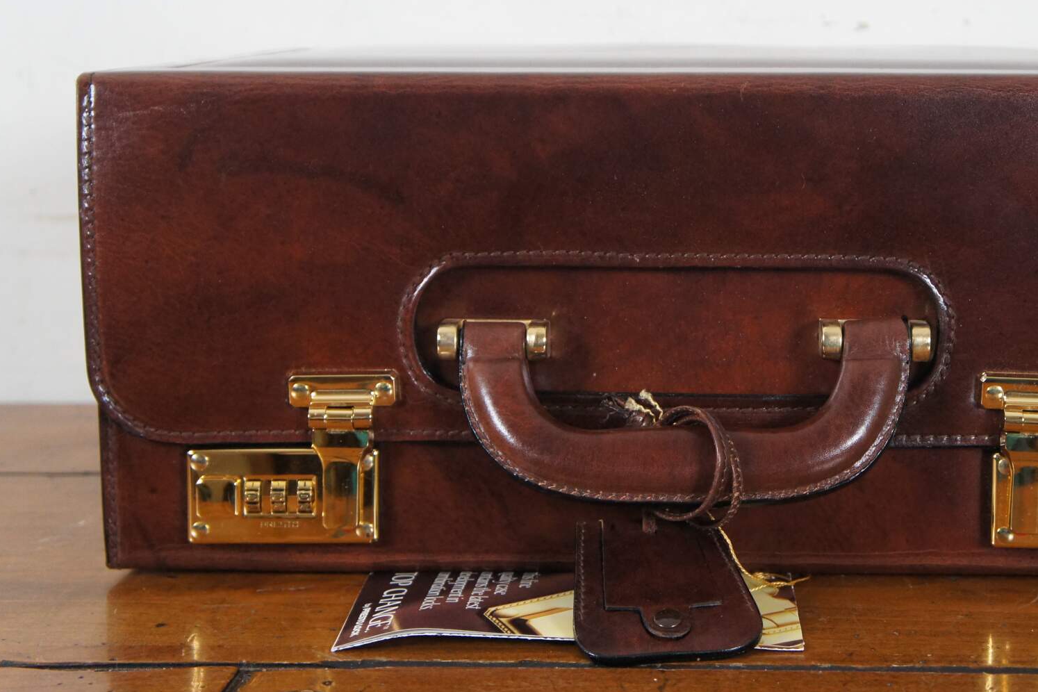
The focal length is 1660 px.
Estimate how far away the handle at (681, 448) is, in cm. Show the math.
Edge pixels: (464, 411), (901, 411)
Actual size ~ 16.4 cm
Apparent size = 901 - 464 = 437 px
Distance = focal length * actual size / apparent size = 1660 * 16.4 / 437 = 62.3 cm
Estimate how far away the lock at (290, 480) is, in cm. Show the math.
Edge pixels: (186, 461), (378, 460)
Actual size ~ 7.4 cm
Apparent size = sqrt((378 - 186)**2 + (461 - 460)**2) = 192 px
Distance = focal length * actual size / apparent size = 1660 * 7.4 / 192 = 64.0 cm
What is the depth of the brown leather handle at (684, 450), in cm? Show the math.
Edge pixels: (464, 411), (901, 411)
Actual size ~ 16.4 cm
Apparent size = 901 - 464 = 437 px
Distance = focal length * actual size / apparent size = 1660 * 16.4 / 437 = 62.3 cm
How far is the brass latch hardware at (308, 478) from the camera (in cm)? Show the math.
Edge pixels: (186, 458), (378, 458)
Actual size ~ 7.4 cm
Apparent size = 378 - 186 = 192 px
Distance = focal length * actual size / apparent size = 1660 * 7.4 / 192 = 64.0 cm
